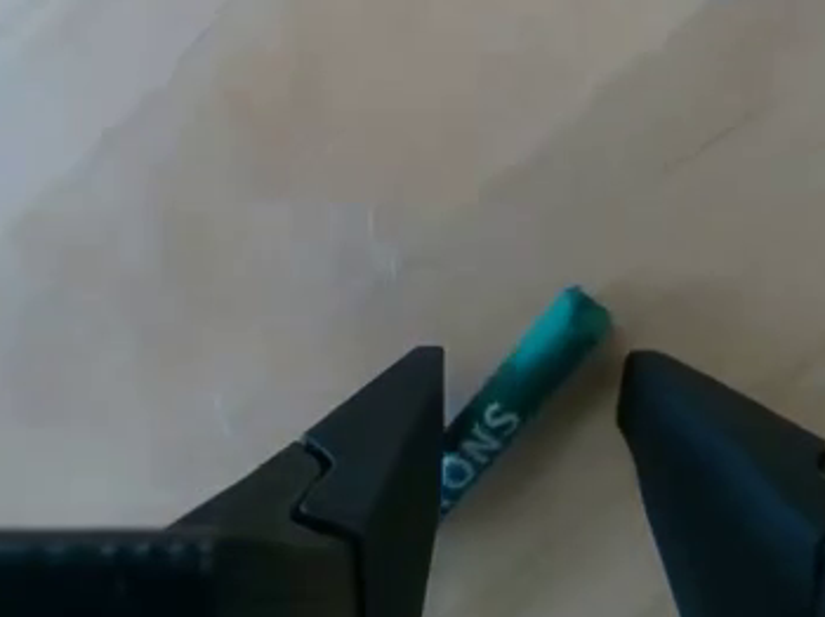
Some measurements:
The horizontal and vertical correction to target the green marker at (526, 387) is 5 millimetres left and 6 millimetres up.
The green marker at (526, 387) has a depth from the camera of 98 millimetres.
